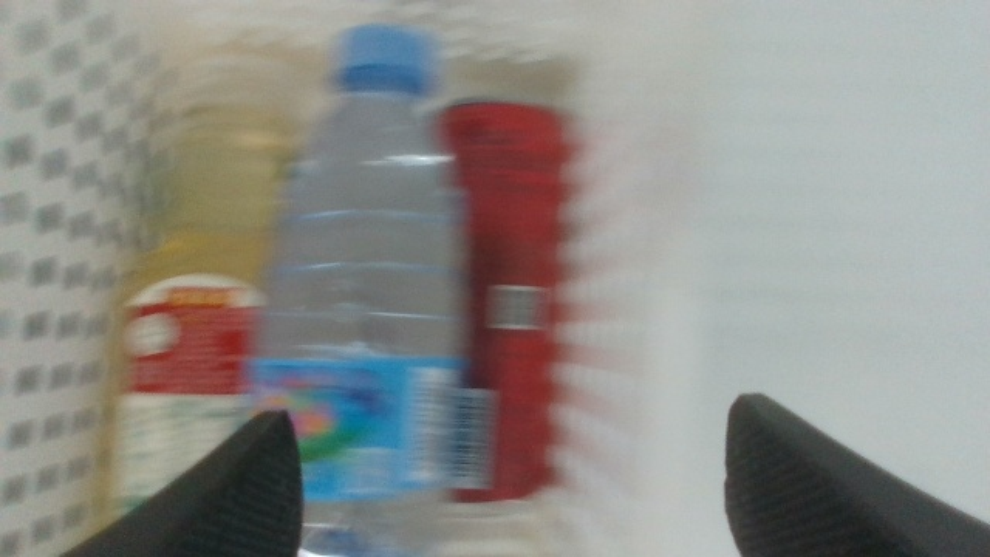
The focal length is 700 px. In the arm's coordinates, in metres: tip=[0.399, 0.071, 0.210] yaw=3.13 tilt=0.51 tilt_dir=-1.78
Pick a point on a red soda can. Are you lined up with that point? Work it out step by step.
Red soda can: at (511, 294)
Where the gripper would land: (468, 415)
Gap right in the image ≈ 0.017 m
Gap up in the image ≈ 0.045 m
Image right, in the arm's axes = (cos(yaw), sin(yaw)) = (cos(3.13), sin(3.13)) = (-1.000, 0.012)
Image up, in the arm's axes = (-sin(yaw), cos(yaw)) = (-0.012, -1.000)
Move = gap right · image right + gap up · image up = 0.017 · (-1.000, 0.012) + 0.045 · (-0.012, -1.000) = (-0.018, -0.045) m
Target = tip + move = (0.399, 0.071) + (-0.018, -0.045) = (0.381, 0.026) m
Distance to move = √((-0.018)² + (-0.045)²) = 0.048 m
Lined up (within 0.02 m)? 0.048 ≥ 0.02, so no
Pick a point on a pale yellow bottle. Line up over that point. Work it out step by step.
Pale yellow bottle: at (195, 294)
Where the gripper would land: (468, 415)
Gap right in the image ≈ -0.090 m
Gap up in the image ≈ 0.043 m
Image right, in the arm's axes = (cos(yaw), sin(yaw)) = (cos(3.13), sin(3.13)) = (-1.000, 0.012)
Image up, in the arm's axes = (-sin(yaw), cos(yaw)) = (-0.012, -1.000)
Move = gap right · image right + gap up · image up = -0.090 · (-1.000, 0.012) + 0.043 · (-0.012, -1.000) = (0.089, -0.044) m
Target = tip + move = (0.399, 0.071) + (0.089, -0.044) = (0.488, 0.027) m
Distance to move = √(0.089² + (-0.044)²) = 0.099 m
Lined up before the move (within 0.02 m)? 0.099 ≥ 0.02, so no
